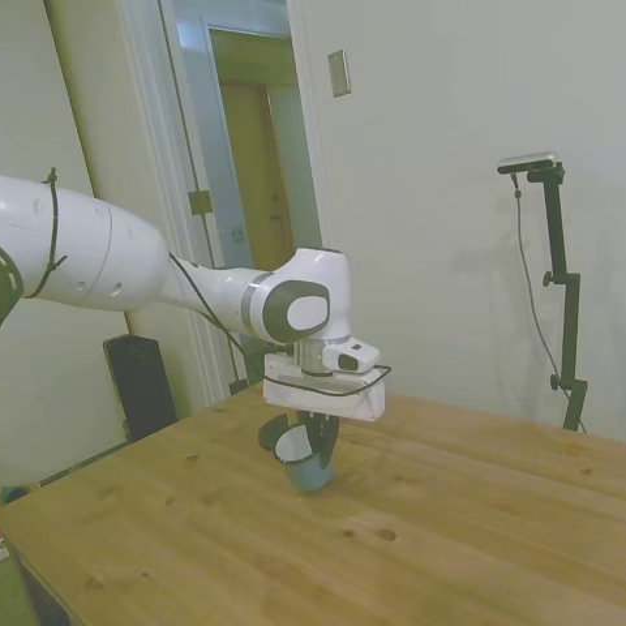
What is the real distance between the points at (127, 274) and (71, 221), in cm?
6.9
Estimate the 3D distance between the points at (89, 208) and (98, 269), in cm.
5.8
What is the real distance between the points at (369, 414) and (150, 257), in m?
0.39
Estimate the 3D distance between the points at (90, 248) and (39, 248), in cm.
4.0
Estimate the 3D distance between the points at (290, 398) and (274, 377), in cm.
4.2
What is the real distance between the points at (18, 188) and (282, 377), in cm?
46.0
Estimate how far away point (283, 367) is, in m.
0.81
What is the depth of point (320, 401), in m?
0.79
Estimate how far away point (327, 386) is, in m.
0.79
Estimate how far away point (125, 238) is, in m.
0.50
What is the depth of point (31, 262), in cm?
44.2
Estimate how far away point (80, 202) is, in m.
0.48
